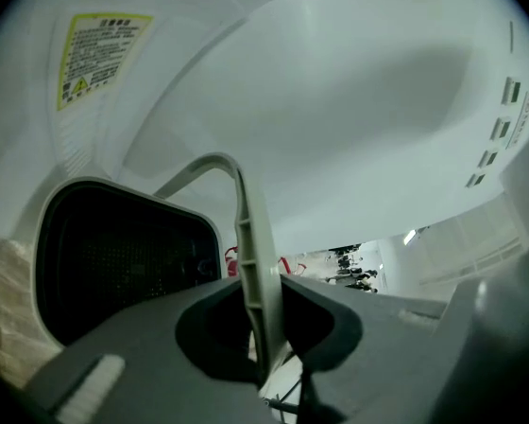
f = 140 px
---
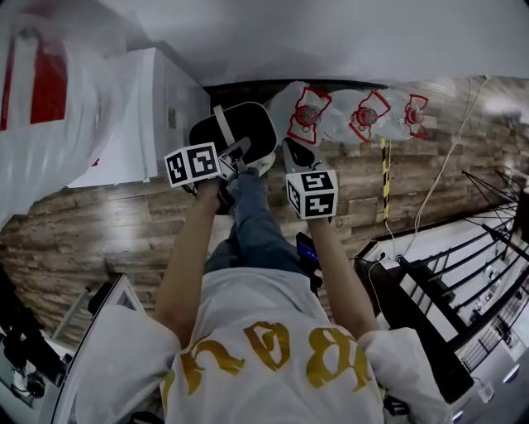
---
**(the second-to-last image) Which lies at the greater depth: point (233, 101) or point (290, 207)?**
point (290, 207)

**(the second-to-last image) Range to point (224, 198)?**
17.5 in

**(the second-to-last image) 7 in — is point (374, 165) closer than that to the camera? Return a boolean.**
false

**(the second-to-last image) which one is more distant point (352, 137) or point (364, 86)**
point (352, 137)

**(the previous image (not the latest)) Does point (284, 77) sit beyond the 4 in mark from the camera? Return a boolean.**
true

